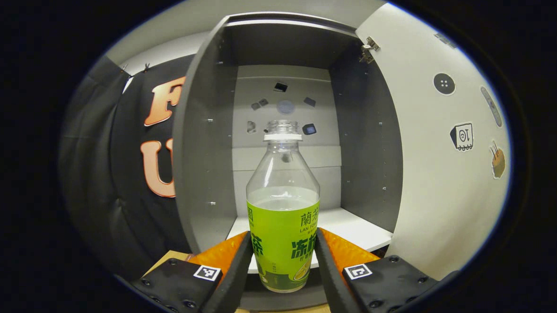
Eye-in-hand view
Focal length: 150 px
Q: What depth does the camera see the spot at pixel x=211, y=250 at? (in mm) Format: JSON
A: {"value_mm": 90}
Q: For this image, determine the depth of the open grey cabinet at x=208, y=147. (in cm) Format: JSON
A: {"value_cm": 25.6}
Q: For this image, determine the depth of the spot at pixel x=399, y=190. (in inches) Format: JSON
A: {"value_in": 8.7}
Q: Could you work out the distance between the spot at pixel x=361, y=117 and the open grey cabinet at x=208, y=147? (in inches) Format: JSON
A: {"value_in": 14.8}
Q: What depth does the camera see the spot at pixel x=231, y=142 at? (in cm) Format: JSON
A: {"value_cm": 44.1}
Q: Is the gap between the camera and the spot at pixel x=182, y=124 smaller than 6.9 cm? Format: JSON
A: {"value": false}
